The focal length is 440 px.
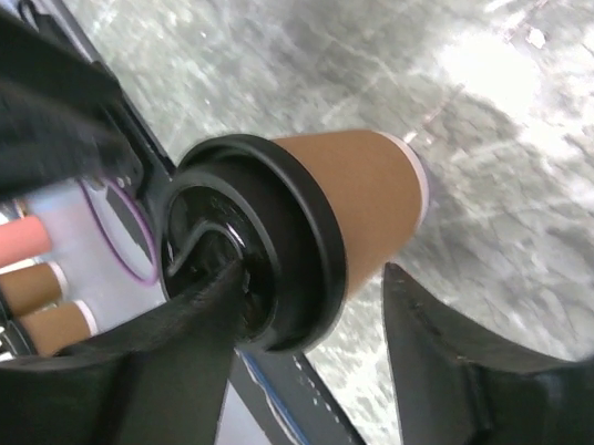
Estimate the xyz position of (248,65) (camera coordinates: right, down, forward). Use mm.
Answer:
(-29, -97, 270)

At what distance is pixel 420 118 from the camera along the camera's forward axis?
20.2 cm

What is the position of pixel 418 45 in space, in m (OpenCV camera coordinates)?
(0.054, -0.079, 0.190)

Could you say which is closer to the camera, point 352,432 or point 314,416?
point 352,432

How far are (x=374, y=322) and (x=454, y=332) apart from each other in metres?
0.190

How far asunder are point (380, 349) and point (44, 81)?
9.10 inches

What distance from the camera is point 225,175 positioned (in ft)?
0.471

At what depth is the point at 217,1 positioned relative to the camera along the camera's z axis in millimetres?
271

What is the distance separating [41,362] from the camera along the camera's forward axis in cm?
6.7

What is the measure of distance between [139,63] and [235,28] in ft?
0.422

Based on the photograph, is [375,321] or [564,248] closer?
[564,248]

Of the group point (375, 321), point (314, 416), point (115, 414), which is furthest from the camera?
point (314, 416)

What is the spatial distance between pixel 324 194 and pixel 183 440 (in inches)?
3.24

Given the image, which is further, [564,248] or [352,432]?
[352,432]

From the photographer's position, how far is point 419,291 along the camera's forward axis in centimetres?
11.0

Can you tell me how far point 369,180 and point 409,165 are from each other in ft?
0.128

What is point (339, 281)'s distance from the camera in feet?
0.466

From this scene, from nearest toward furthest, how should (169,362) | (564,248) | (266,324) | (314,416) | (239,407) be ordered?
1. (169,362)
2. (266,324)
3. (564,248)
4. (314,416)
5. (239,407)

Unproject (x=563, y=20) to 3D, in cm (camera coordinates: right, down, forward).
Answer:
(9.6, -7.3, 14.9)

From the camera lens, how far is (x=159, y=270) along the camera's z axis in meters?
0.175

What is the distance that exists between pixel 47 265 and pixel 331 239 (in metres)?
0.718

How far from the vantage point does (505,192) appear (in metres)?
0.184

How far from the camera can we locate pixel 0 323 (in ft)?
2.181
